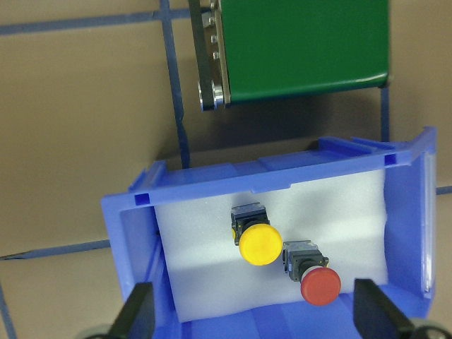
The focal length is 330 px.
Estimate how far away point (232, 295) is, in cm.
38.0
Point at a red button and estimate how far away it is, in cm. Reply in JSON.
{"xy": [320, 285], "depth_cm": 31.3}
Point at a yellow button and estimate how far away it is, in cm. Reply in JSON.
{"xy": [261, 241], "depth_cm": 30.0}
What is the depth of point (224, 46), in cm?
28.5
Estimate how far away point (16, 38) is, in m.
0.333
